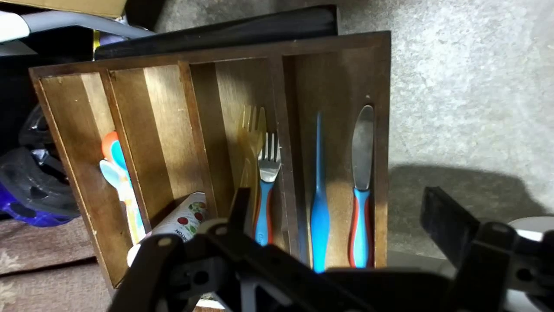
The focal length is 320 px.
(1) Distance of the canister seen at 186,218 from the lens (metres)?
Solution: 0.286 meters
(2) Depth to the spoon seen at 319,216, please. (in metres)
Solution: 0.271 meters
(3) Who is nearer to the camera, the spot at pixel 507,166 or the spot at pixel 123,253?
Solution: The spot at pixel 123,253
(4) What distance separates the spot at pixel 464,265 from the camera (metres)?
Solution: 0.089 meters
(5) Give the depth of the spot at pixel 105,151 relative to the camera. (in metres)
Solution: 0.303 meters
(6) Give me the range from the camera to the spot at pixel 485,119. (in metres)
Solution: 0.850 meters
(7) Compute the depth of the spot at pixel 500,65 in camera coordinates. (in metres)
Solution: 0.807 meters
